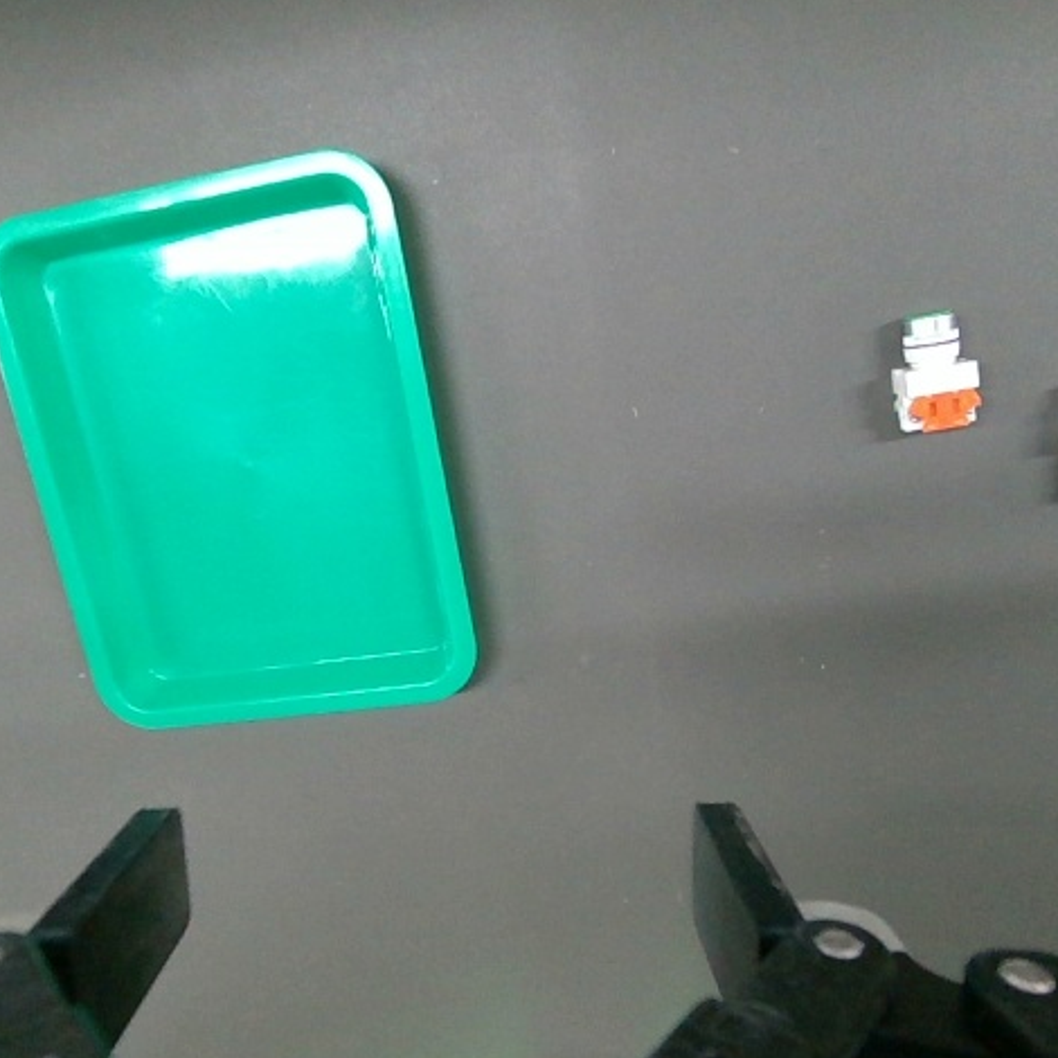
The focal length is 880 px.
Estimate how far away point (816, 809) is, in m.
0.565
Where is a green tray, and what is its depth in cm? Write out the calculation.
Pixel: (208, 350)
Edge pixels: (172, 182), (284, 713)
Span in pixels = √((284 − 172)² + (713 − 182)²) = 543 px
Physical span ≈ 33.0 cm
Distance = focal length × physical span ÷ span in pixels = 880 × 33.0 ÷ 543 = 53.5 cm
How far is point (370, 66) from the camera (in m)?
0.488
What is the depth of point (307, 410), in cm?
54.3
